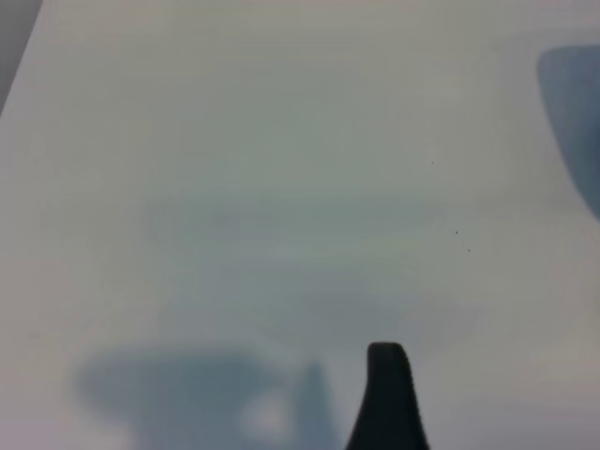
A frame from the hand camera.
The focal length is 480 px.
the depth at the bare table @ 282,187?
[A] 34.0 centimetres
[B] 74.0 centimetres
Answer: A
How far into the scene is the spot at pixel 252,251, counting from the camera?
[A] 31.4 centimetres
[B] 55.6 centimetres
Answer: A
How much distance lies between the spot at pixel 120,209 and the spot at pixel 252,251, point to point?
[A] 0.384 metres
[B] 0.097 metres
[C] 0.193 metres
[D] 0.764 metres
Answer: B
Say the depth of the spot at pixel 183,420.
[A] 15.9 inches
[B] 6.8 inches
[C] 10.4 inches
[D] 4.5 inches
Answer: C
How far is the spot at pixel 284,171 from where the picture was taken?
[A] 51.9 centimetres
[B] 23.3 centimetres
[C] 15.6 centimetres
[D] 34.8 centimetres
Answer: D
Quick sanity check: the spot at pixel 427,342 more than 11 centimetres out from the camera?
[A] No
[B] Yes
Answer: B
